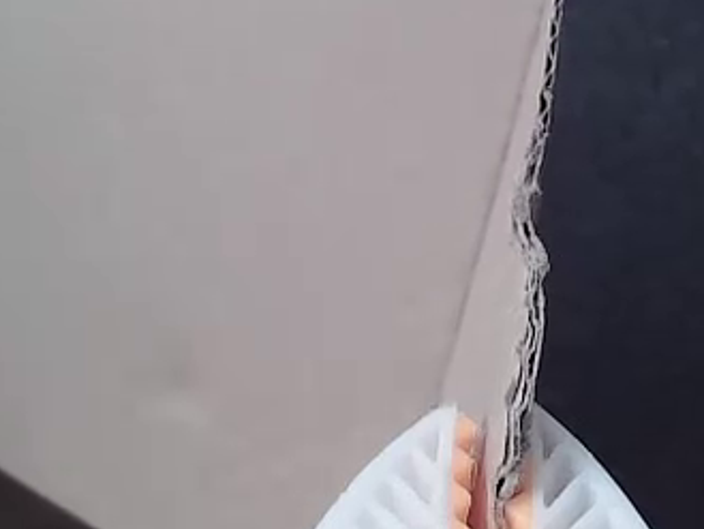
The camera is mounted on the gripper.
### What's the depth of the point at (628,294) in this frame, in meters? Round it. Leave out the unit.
0.30

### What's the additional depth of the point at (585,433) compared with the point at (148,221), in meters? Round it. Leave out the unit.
0.10

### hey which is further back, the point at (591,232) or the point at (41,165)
point at (591,232)

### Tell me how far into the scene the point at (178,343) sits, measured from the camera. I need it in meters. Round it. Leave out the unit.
0.19

